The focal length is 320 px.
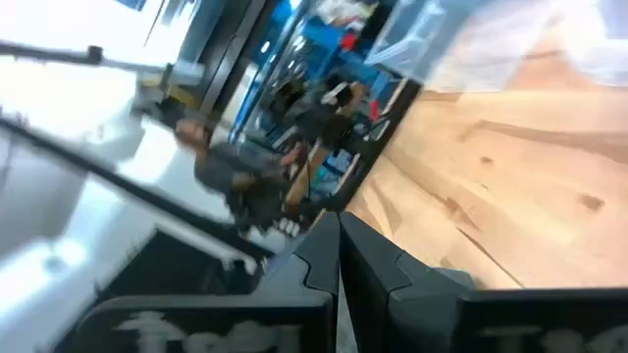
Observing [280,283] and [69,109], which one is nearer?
[280,283]

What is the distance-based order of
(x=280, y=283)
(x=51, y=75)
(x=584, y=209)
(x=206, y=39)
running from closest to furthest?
(x=280, y=283) < (x=584, y=209) < (x=51, y=75) < (x=206, y=39)

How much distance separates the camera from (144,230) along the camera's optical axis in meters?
3.556

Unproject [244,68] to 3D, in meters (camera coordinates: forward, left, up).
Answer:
(4.042, 0.836, 1.362)

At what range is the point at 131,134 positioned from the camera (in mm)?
3480

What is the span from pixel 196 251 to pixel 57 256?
1457 millimetres

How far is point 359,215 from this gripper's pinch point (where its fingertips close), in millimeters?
583

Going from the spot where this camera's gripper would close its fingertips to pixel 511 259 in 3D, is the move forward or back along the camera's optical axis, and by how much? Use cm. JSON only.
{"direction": "forward", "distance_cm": 17.2}

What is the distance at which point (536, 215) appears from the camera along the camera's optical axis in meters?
0.281

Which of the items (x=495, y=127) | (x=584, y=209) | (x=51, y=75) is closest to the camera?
(x=584, y=209)

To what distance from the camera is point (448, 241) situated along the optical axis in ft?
1.220

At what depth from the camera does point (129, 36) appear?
3.237 meters

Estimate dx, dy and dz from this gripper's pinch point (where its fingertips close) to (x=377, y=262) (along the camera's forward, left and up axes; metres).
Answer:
(-0.037, -0.004, -0.001)

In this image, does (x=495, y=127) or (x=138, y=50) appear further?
(x=138, y=50)

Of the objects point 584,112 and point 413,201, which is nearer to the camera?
point 584,112

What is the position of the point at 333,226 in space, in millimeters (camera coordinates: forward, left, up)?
(95, -7, -15)

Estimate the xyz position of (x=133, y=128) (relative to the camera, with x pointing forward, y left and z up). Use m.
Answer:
(3.496, 1.945, 0.515)

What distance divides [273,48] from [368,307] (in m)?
4.274

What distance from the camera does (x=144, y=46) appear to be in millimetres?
3411

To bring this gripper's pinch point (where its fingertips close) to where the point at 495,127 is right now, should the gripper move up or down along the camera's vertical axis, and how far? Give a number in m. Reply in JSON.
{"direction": "up", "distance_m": 0.078}

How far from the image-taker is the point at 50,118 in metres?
2.858

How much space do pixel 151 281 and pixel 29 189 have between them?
1489mm

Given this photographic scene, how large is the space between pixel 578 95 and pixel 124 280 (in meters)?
3.356

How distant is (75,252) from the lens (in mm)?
3414

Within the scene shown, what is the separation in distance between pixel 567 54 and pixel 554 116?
85 millimetres

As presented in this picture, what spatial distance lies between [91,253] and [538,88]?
4.174 meters

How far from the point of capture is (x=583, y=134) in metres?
0.278
